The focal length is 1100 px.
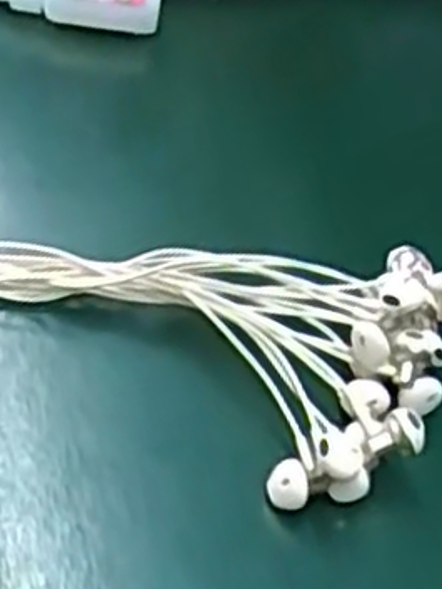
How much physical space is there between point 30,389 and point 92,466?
39 millimetres

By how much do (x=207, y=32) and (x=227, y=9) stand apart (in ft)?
0.07

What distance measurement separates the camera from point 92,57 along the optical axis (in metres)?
0.55

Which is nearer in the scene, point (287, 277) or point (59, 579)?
point (59, 579)

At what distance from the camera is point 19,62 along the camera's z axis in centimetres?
54.3

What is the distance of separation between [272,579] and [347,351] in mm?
87

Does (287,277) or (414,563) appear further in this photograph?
(287,277)

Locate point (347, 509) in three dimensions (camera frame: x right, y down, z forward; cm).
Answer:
(4.1, 7.0, 36.5)

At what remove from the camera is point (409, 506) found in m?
0.37

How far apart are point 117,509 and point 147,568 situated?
0.072 ft

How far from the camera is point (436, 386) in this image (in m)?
0.39

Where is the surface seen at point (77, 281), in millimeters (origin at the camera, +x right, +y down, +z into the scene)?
(-53, -5, 406)

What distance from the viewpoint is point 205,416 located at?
385mm

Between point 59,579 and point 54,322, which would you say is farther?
point 54,322

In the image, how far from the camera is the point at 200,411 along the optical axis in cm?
38.5

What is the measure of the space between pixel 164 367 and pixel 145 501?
59 millimetres

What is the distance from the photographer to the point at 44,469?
359mm

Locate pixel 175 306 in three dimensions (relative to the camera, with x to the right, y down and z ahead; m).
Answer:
(-0.017, 0.004, 0.416)

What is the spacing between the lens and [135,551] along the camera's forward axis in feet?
1.13

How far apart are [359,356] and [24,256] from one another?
0.13m

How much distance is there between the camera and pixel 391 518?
1.199ft
